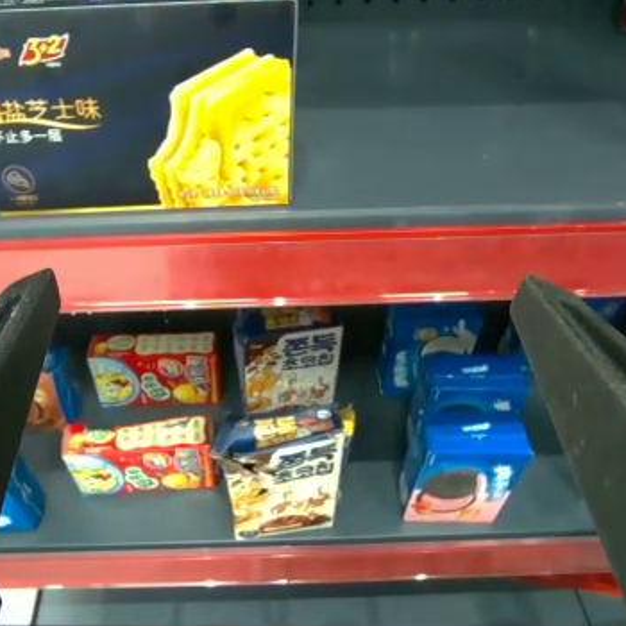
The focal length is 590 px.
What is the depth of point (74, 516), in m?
0.622
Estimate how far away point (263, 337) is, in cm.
60.7
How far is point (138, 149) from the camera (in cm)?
31.7
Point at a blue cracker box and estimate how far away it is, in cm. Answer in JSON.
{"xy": [467, 453], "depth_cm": 54.6}
